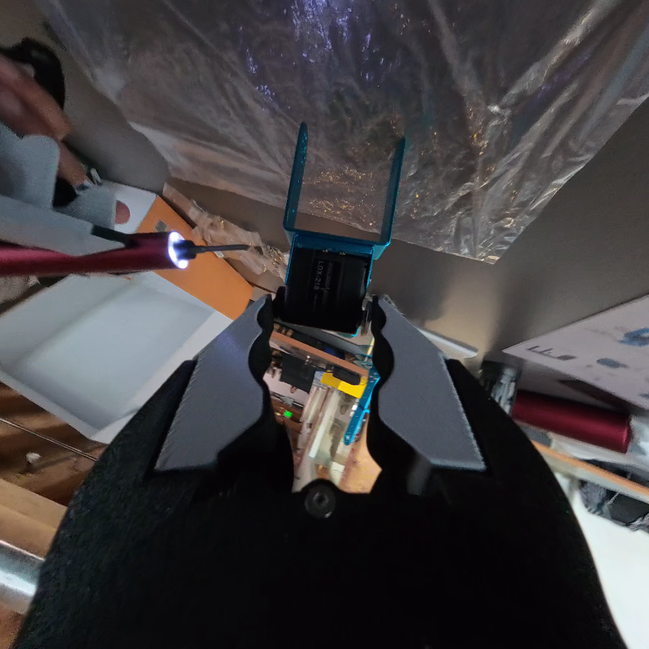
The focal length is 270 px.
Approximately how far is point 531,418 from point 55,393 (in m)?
0.843

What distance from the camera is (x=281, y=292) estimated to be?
0.146 m

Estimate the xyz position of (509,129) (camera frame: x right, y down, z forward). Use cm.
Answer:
(8.6, -9.1, 12.7)

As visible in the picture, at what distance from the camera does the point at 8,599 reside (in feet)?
5.887

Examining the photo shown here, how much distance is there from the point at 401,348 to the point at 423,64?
0.123 meters

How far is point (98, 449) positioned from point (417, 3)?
21.415ft

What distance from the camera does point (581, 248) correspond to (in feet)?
0.563

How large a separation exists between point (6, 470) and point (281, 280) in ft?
17.844

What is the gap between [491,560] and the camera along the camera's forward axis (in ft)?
0.145

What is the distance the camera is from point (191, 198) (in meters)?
0.322

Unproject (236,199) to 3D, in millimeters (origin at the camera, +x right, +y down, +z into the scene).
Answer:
(-91, -129, 280)

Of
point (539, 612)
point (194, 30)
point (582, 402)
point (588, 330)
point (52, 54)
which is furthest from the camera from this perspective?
point (582, 402)

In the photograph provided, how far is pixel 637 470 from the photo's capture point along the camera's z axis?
4.789 feet

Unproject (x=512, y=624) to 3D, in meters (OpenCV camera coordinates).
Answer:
(0.026, 0.042, 0.039)

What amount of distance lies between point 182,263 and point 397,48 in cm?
14.3

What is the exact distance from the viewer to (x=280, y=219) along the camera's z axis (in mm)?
285

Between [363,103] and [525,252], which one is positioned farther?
[525,252]

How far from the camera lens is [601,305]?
21.2 cm

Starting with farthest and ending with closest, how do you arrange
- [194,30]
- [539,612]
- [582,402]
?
[582,402], [194,30], [539,612]

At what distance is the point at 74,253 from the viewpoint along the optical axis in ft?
0.446

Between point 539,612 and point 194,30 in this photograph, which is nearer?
point 539,612

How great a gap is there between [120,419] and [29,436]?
568.9 cm

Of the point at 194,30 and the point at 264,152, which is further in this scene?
the point at 264,152
